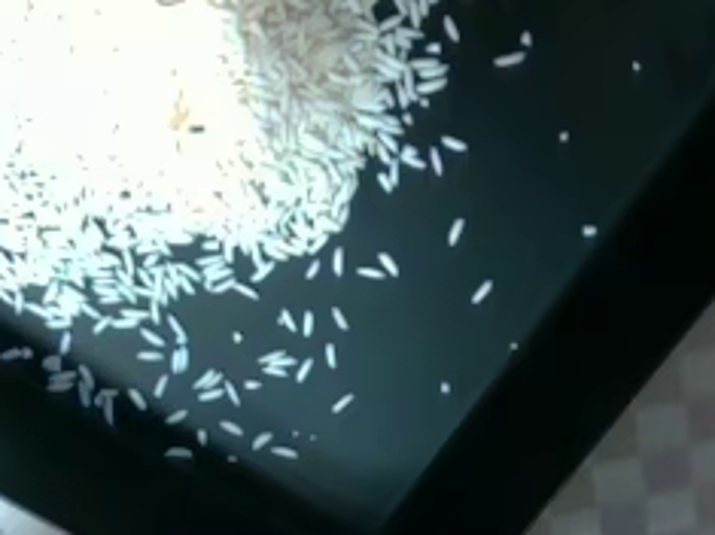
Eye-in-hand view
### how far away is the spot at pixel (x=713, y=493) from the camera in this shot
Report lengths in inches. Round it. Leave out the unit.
10

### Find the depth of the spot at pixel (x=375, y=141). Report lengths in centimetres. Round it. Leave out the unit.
23

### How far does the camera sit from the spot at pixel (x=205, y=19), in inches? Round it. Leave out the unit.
8

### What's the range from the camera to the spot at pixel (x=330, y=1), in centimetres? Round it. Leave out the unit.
22

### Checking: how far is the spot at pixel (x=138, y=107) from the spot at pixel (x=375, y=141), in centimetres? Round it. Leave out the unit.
5

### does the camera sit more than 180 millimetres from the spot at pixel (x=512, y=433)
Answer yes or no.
yes

